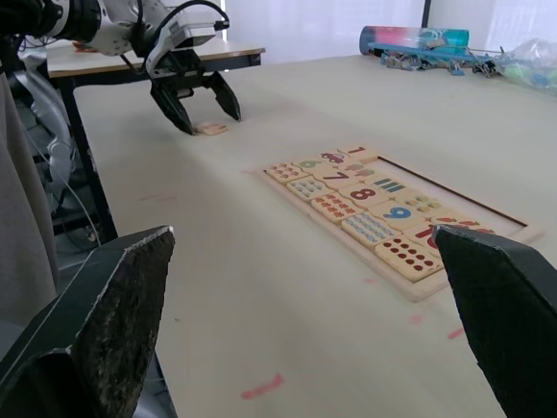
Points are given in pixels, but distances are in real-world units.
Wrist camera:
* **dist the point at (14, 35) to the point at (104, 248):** 41 centimetres.
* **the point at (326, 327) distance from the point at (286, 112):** 38 centimetres.
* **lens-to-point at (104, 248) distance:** 8 centimetres.
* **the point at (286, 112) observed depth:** 52 centimetres.
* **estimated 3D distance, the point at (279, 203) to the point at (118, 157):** 21 centimetres.
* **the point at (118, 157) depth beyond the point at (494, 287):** 34 centimetres.
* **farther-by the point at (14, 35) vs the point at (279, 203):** 5 centimetres.
